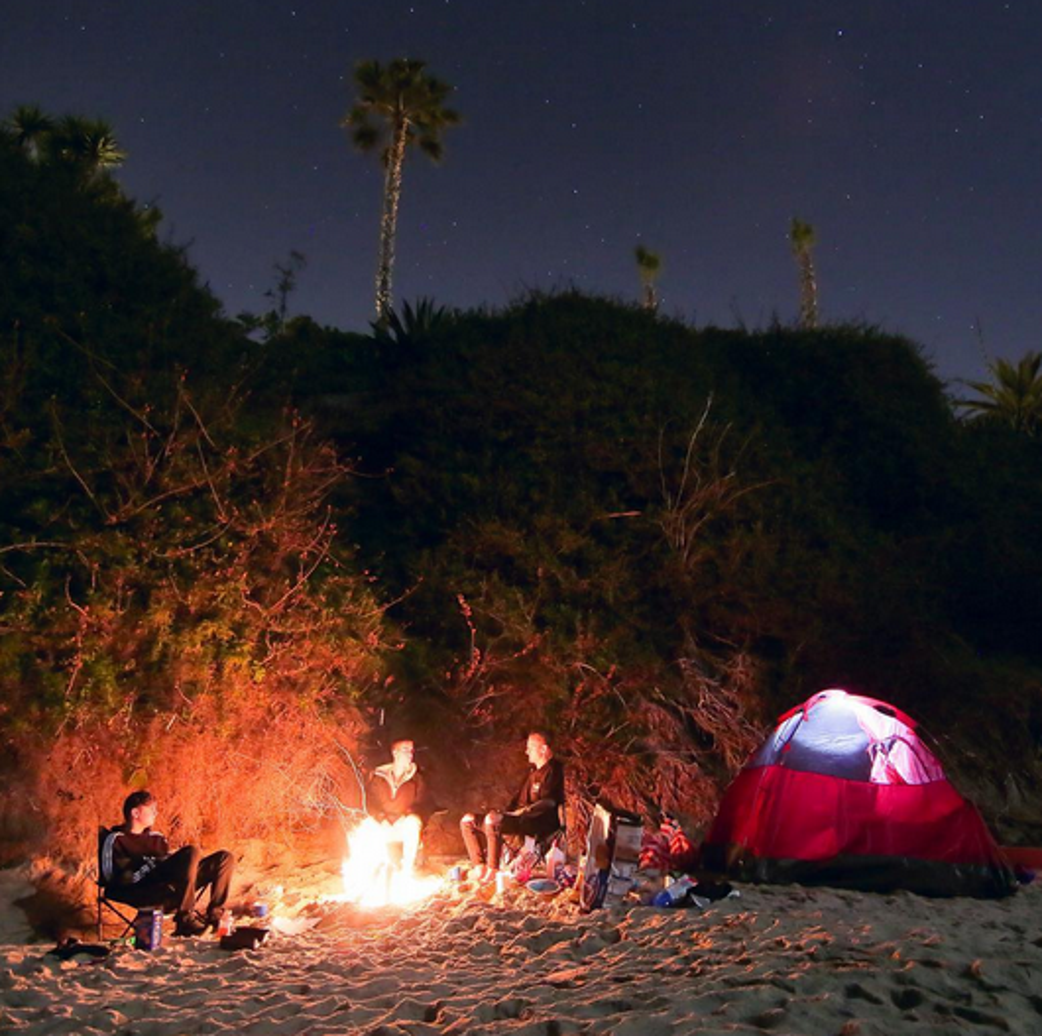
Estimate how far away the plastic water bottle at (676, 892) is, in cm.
610.2
